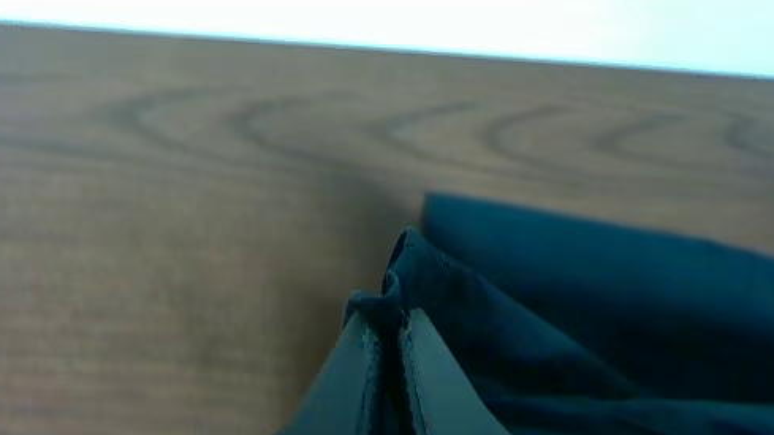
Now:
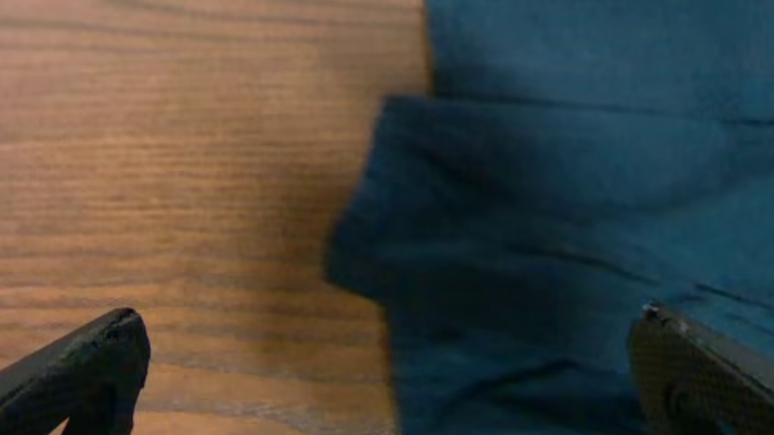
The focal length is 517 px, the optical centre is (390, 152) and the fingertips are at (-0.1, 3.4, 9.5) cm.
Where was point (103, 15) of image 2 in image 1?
[147, 151]
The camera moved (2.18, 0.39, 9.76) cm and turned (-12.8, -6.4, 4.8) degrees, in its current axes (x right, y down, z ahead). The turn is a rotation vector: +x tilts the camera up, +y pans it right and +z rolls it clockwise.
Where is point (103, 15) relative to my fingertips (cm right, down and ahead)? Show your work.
In image 1: (147, 151)
Lens distortion: small
With the camera's turn undone = (147, 151) rotated by (12.8, 6.4, -4.8) degrees = (206, 54)
Disparity in x = 206 − 103 = 103 px
Pixels from centre = 206 − 390 = -184 px
Depth = (focal length × move right − pixels from centre × move ahead) ÷ disparity = (517 × 2.18 − (-184) × 9.76) ÷ 103 = (1127.06 − (-1795.84)) ÷ 103 = 2922.9 ÷ 103 = 28.4 cm
Right of the camera ≈ -16.0 cm
Down from the camera ≈ -7.7 cm
From the fingertips = (right, down, depth) − fingertips = (-16.0, -7.7, 28.4) − (-0.1, 3.4, 9.5) = (-15.9, -11.1, 18.9) cm
Would closing now pinch that exact spot? no
